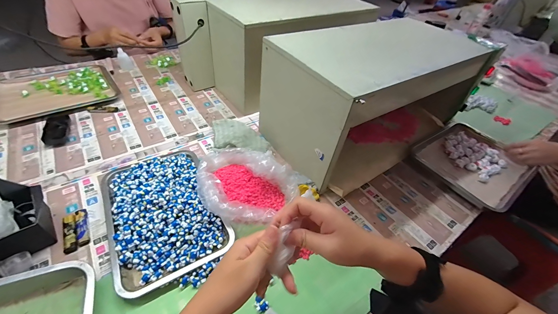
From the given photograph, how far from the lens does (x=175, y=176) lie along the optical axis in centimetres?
55.3

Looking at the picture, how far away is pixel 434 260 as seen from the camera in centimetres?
30.4

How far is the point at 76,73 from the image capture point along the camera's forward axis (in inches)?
32.98

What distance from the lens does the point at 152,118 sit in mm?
748

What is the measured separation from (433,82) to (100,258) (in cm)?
93.4

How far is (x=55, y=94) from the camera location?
76.4cm

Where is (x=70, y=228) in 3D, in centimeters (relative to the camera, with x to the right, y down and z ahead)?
(-40.8, 14.0, 46.9)

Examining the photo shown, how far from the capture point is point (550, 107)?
76.9 centimetres

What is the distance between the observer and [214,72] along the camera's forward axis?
0.855m

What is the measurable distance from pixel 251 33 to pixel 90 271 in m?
0.596

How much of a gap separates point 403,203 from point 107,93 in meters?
0.948

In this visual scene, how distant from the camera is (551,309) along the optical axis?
1.047 meters

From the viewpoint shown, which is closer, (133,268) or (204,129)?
(133,268)

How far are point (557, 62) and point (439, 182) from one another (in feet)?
2.377

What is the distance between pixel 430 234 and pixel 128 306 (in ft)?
1.970

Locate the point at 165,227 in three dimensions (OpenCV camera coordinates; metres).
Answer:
(-0.222, 0.137, 0.467)

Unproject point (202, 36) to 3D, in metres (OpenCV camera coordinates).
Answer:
(-0.243, -0.383, 0.761)

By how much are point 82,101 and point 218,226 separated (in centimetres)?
64.1

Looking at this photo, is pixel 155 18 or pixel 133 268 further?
pixel 155 18

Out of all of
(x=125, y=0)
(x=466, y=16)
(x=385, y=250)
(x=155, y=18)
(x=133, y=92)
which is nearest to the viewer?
(x=385, y=250)

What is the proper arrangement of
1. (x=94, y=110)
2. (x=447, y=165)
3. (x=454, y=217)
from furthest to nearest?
1. (x=94, y=110)
2. (x=447, y=165)
3. (x=454, y=217)

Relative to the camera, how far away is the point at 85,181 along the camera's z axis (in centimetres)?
55.8

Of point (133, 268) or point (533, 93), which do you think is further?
point (533, 93)
